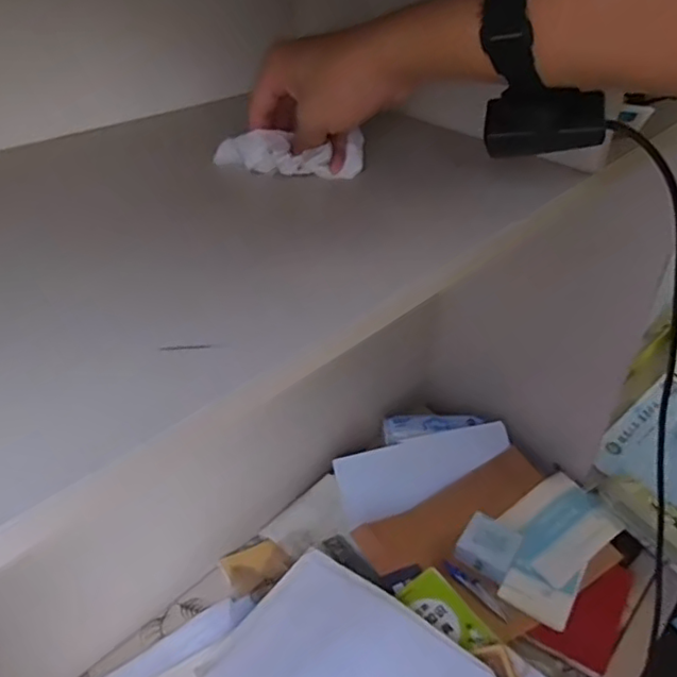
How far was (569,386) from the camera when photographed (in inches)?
51.20

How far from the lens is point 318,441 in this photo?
1012mm

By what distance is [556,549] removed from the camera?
0.926 m

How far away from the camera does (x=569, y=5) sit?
29.6cm

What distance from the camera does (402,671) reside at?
70.0 centimetres

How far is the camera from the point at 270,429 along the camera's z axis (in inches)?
37.94

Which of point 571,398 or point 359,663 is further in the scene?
point 571,398

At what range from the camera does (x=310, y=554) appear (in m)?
0.845

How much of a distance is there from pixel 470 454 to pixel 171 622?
50.7 centimetres

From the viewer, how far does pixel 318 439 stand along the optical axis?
101.2 centimetres

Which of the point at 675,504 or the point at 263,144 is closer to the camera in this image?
the point at 263,144

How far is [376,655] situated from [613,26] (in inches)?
25.85

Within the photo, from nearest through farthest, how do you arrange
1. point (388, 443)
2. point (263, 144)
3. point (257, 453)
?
point (263, 144) < point (257, 453) < point (388, 443)

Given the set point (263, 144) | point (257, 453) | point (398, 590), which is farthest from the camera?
point (257, 453)

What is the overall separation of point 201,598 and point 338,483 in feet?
0.853

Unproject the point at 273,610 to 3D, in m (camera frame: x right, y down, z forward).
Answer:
(-0.078, 0.329, 0.781)

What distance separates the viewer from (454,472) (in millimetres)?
1034

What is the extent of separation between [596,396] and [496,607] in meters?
0.590

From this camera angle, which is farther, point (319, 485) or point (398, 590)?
point (319, 485)

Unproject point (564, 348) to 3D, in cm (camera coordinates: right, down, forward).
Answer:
(46.3, 2.0, 129.4)

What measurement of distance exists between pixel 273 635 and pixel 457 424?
1.502 feet

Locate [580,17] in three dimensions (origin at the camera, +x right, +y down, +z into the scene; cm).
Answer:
(11.4, -15.1, 29.5)

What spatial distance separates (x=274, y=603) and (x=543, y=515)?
0.438 meters
